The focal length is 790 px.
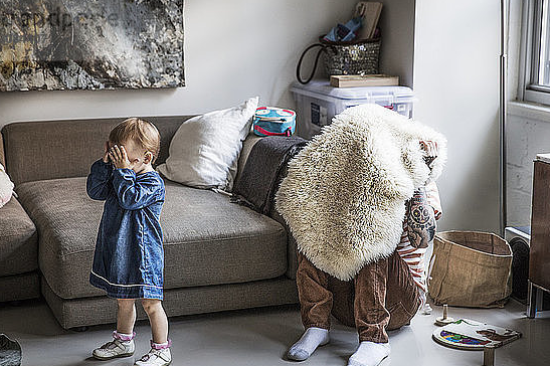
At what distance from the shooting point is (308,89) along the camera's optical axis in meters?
4.30

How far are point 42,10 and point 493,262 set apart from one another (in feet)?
8.13

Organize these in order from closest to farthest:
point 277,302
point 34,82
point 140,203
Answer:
1. point 140,203
2. point 277,302
3. point 34,82

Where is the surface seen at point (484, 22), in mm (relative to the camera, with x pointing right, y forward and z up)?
(1088, 4100, 834)

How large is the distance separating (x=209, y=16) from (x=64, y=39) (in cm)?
77

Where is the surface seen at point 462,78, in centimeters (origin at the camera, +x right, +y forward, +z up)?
(98, 414, 55)

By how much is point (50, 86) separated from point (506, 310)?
8.07 ft

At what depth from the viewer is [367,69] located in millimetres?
4325

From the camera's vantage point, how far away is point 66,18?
3.97 metres

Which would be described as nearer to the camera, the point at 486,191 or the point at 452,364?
the point at 452,364

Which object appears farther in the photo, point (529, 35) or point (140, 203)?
point (529, 35)

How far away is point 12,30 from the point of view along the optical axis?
390cm

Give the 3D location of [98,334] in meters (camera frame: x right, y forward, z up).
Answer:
(-0.69, 3.08, -0.59)

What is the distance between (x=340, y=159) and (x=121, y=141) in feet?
2.67

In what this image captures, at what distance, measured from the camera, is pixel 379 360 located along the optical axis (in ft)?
9.20

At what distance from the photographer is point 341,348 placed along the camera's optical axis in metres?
2.96

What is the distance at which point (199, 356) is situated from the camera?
288 cm

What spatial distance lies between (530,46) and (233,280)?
2.04m

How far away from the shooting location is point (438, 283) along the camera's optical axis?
348cm

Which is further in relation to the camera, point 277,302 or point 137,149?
point 277,302

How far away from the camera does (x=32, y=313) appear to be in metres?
3.29

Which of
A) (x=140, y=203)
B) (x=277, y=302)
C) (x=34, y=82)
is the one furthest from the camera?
(x=34, y=82)

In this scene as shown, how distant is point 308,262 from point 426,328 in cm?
59
